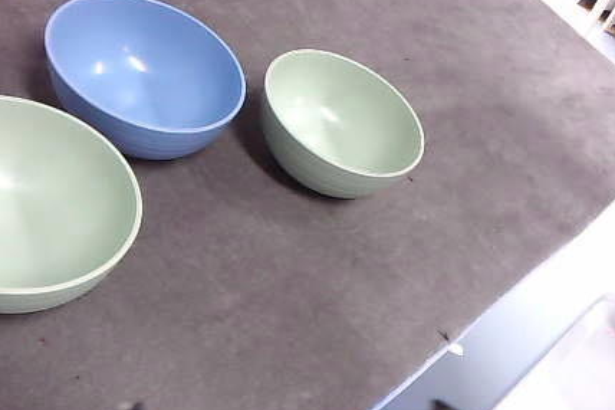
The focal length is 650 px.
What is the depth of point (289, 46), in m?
0.635
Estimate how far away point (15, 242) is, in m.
0.386
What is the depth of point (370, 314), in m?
0.471
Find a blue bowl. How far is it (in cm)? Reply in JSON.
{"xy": [144, 74], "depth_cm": 50.8}
